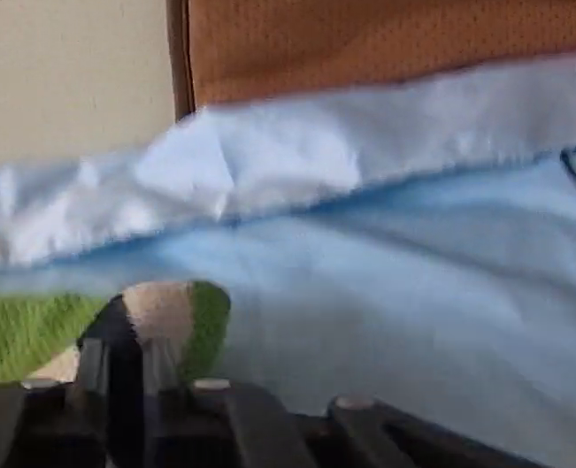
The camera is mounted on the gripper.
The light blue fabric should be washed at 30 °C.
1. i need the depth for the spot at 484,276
It's about 8.6 inches away.
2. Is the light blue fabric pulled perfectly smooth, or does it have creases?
It has some soft creases and folds in it.
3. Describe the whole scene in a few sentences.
A light blue sheet-like fabric with a pale, shiny-looking band along its far edge fills most of the view. Behind it are a brown textured surface and a beige one, and at the lower left is a fuzzy item in green, beige and black. Dark gripper parts show along the bottom edge.
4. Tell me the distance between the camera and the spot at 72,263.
It's about 10.6 inches away.
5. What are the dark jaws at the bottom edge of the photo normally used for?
They are normally used for gripping and picking things up.
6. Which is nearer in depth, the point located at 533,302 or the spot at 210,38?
Should be the point located at 533,302.
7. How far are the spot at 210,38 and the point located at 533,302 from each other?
My estimate is 7.4 inches.
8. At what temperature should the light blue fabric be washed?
It should be washed at 30 °C.
